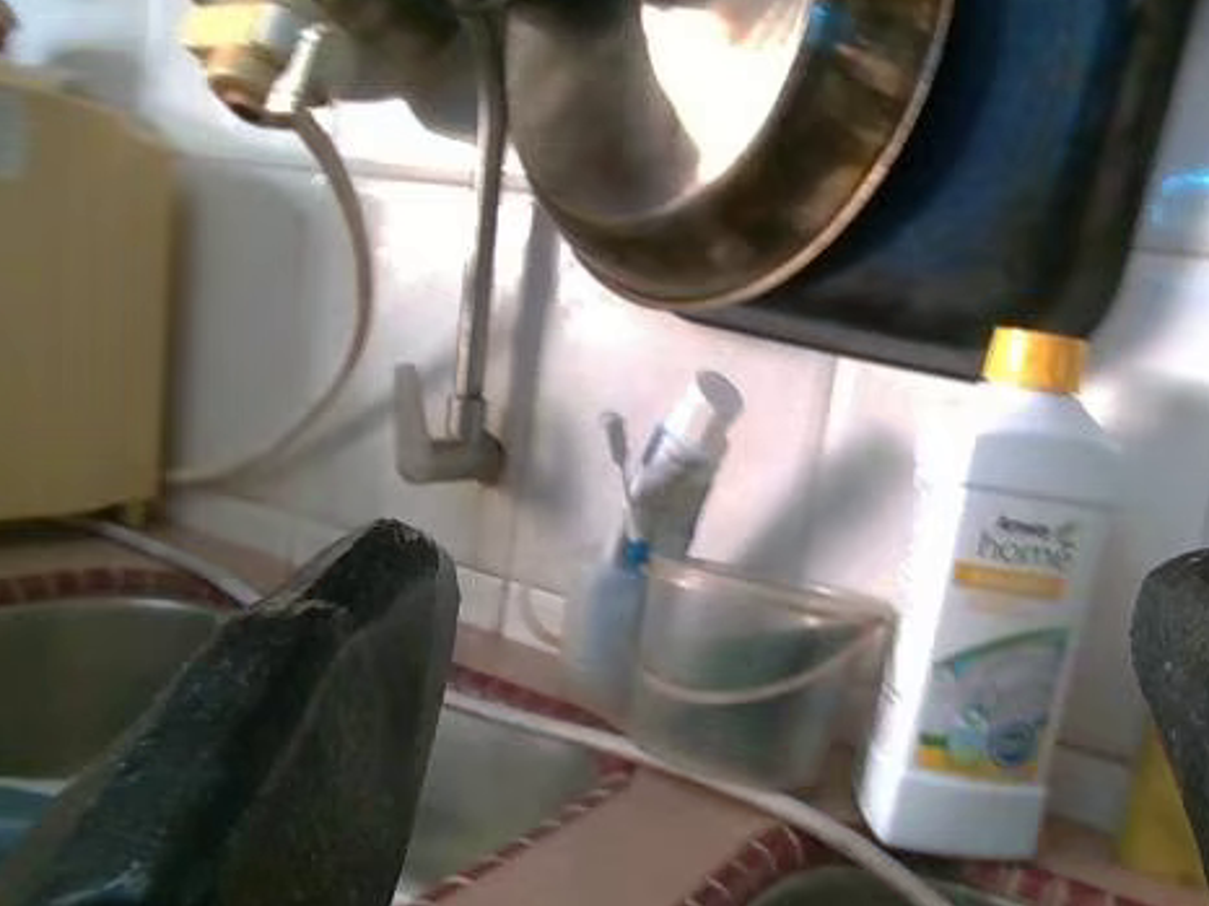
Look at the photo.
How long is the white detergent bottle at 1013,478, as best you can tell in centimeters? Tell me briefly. Tip to tip, the white detergent bottle at 1013,478 measures about 22.5 centimeters.
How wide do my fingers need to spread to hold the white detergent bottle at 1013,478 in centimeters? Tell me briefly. To grasp the white detergent bottle at 1013,478, the gripper must open about 7.8 centimeters.
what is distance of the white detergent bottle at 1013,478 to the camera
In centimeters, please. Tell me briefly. The range from the camera to the white detergent bottle at 1013,478 is 42.3 centimeters.
